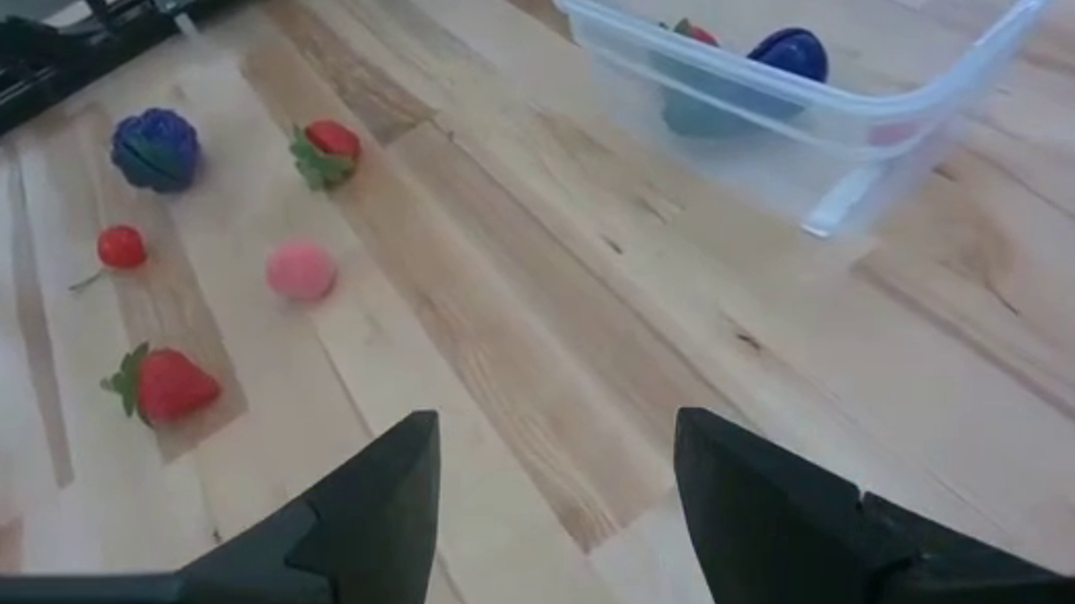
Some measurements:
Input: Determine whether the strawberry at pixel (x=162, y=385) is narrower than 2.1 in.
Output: Yes
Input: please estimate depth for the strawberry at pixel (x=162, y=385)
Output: Approximately 304 mm
